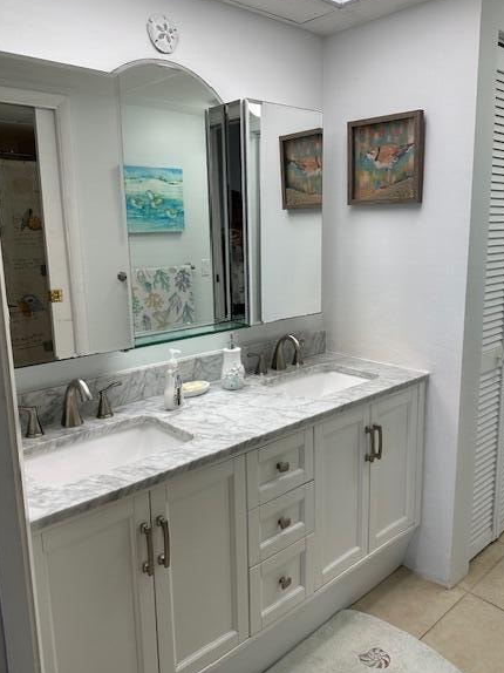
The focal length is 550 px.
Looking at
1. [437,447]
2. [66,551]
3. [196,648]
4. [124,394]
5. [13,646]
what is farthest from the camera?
[437,447]

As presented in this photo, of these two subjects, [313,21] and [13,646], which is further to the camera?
[313,21]

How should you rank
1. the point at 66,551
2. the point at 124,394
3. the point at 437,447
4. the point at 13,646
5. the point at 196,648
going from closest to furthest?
the point at 13,646 → the point at 66,551 → the point at 196,648 → the point at 124,394 → the point at 437,447

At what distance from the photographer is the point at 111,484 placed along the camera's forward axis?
134 cm

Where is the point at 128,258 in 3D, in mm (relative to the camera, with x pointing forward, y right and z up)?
(1812, -411, 260)

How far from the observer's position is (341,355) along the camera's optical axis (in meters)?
2.53

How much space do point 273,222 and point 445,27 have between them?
0.95 metres

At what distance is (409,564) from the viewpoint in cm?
243

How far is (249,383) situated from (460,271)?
3.02ft

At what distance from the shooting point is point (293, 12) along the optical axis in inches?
81.5

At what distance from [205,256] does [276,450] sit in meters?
0.78

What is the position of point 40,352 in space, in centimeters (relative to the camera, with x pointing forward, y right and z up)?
(166, -64, -5)

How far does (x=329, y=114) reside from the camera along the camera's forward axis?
7.84 feet

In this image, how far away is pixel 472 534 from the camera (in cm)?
244

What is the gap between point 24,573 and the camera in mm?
978

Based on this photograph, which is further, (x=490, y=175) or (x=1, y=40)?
(x=490, y=175)

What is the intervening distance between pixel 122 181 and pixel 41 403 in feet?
2.46

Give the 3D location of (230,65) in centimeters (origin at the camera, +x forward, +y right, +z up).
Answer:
(204, -8, 103)

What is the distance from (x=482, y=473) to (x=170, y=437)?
1483mm

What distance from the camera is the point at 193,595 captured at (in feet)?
5.11

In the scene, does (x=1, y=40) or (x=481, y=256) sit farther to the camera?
(x=481, y=256)

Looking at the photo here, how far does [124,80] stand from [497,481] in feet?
7.52

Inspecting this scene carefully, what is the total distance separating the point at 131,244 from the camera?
1.82 meters
